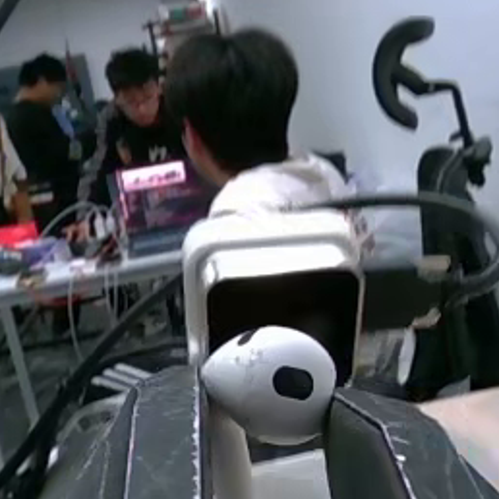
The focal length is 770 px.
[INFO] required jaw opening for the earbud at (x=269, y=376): 0.016m
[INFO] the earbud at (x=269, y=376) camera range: 0.097m
